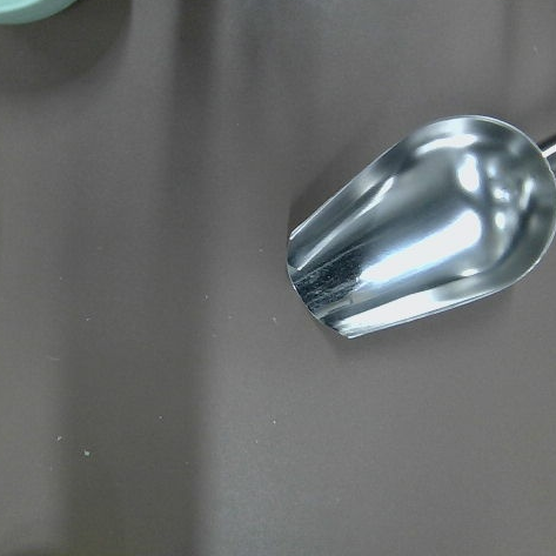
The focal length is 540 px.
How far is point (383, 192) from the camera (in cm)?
30.4
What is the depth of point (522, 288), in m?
0.324
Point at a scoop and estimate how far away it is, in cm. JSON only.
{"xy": [424, 227], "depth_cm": 30.5}
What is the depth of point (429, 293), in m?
0.303
